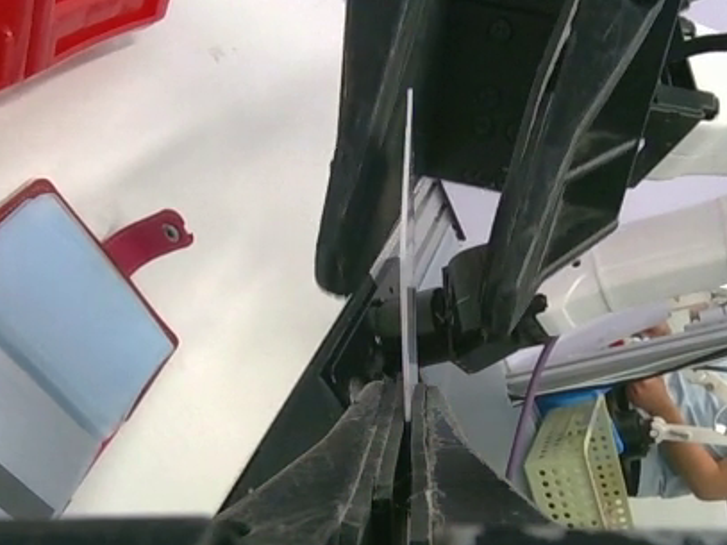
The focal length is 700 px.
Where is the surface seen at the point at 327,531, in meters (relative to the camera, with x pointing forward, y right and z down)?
(0.067, -0.004, 0.026)

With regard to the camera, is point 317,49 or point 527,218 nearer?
point 527,218

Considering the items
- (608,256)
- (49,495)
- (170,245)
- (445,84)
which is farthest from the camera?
(608,256)

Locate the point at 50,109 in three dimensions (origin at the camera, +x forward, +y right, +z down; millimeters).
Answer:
(347, -150, -78)

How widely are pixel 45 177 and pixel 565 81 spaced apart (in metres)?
0.272

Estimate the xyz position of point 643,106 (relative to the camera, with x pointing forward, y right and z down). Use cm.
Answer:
(16.2, 6.8, -4.0)

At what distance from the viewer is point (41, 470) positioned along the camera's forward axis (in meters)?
0.279

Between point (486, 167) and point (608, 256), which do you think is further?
point (608, 256)

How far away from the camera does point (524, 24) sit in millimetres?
171

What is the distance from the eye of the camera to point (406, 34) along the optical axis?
0.473 ft

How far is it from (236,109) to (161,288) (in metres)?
0.169

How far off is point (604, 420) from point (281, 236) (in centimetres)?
65.7

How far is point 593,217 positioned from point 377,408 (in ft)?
0.302

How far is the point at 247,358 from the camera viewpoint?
0.433m

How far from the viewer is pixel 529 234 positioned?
0.422 feet

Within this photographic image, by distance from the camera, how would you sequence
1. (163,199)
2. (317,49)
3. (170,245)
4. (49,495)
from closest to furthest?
(49,495), (170,245), (163,199), (317,49)

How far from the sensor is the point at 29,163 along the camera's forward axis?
327 mm

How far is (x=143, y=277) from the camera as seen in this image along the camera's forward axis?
371 millimetres

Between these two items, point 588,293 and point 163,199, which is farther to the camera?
point 588,293

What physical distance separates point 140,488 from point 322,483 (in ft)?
0.911

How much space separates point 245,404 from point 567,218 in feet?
0.958

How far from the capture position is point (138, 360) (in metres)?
0.345

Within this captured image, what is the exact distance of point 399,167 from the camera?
0.154 metres
